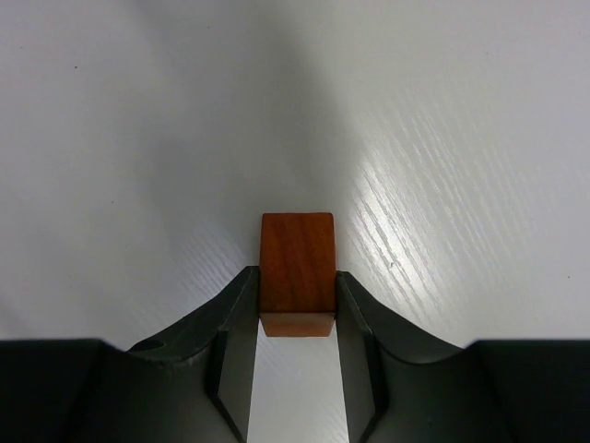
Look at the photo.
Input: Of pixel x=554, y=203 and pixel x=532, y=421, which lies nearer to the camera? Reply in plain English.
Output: Checking pixel x=554, y=203 against pixel x=532, y=421, the one with less depth is pixel x=532, y=421.
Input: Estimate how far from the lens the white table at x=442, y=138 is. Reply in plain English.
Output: The white table at x=442, y=138 appears at a camera distance of 14.3 centimetres.
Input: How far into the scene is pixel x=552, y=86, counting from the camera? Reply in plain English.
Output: The range from the camera to pixel x=552, y=86 is 13.8 centimetres.
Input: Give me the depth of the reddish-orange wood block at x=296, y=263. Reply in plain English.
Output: Seen from the camera, the reddish-orange wood block at x=296, y=263 lies at a depth of 13.9 centimetres.
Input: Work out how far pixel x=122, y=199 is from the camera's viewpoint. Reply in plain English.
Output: Pixel x=122, y=199 sits 14.8 centimetres from the camera.
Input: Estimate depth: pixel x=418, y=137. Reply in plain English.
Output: The camera is separated from pixel x=418, y=137 by 14.3 centimetres.
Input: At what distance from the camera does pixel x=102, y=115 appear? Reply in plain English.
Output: Relative to the camera, pixel x=102, y=115 sits at a depth of 13.9 centimetres.
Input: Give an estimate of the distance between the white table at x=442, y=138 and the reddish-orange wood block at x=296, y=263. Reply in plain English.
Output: The white table at x=442, y=138 and the reddish-orange wood block at x=296, y=263 sit about 7.6 centimetres from each other.
